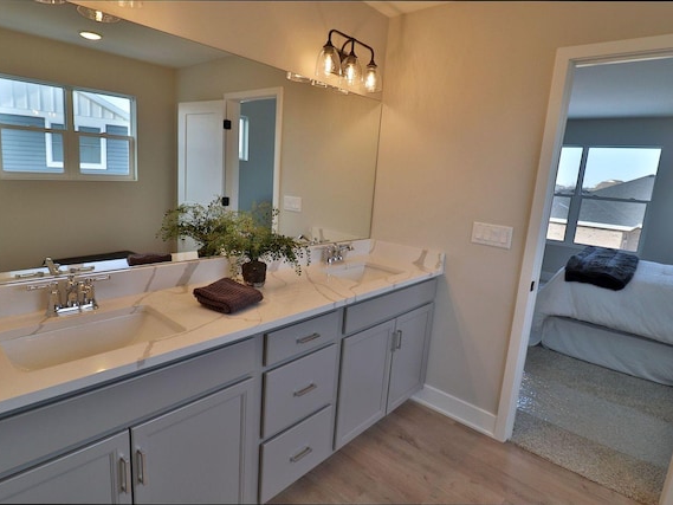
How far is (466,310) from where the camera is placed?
218cm

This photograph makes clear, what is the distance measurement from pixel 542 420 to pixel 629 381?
102 cm

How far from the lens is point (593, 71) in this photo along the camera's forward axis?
2.61m

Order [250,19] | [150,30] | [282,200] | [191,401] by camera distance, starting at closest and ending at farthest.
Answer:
[191,401], [150,30], [250,19], [282,200]

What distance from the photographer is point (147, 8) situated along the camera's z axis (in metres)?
1.38

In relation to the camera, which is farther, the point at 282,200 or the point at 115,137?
the point at 282,200

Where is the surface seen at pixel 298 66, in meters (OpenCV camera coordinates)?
(-0.19, -0.92, 1.93)

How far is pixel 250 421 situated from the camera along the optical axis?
1332mm

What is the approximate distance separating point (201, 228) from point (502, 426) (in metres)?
1.83

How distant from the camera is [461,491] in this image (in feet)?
5.72

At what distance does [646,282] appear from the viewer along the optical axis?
2911 mm

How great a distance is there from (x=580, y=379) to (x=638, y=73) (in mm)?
2001

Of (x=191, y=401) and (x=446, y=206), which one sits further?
(x=446, y=206)

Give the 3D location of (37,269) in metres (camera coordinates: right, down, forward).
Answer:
(-0.99, 0.06, 1.29)

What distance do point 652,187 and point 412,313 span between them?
12.7 ft

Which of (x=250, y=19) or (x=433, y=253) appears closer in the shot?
(x=250, y=19)

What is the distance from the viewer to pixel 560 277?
3.20 m

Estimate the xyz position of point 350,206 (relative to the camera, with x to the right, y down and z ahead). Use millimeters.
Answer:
(88, -287, 2444)

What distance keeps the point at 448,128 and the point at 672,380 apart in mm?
2388

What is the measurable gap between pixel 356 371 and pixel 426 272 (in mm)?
676

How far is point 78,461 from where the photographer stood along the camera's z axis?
0.93m

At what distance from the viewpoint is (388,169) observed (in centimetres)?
240

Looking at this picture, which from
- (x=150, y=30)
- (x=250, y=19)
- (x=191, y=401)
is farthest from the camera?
(x=250, y=19)
